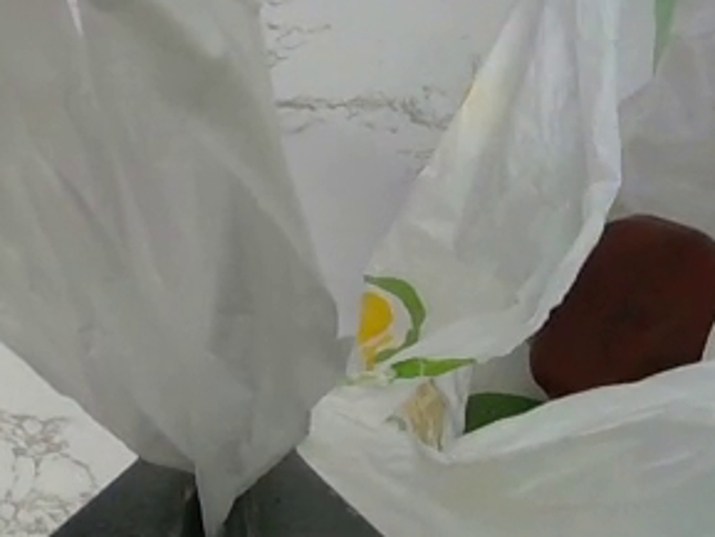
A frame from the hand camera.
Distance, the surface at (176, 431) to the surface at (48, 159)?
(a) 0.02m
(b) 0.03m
(b) 0.03m
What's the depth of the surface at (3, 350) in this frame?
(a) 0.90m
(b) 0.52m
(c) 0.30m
(b) 0.52m
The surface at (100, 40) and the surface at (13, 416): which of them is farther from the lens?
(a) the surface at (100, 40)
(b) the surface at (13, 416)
(b) the surface at (13, 416)
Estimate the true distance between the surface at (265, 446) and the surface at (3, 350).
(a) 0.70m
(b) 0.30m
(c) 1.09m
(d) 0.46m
(d) 0.46m
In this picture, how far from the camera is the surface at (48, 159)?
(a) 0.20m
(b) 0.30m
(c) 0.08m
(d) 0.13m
(c) 0.08m
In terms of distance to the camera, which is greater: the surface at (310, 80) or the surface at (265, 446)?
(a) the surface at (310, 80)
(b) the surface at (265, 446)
(a) the surface at (310, 80)
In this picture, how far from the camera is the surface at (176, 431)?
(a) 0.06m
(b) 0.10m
(b) 0.10m
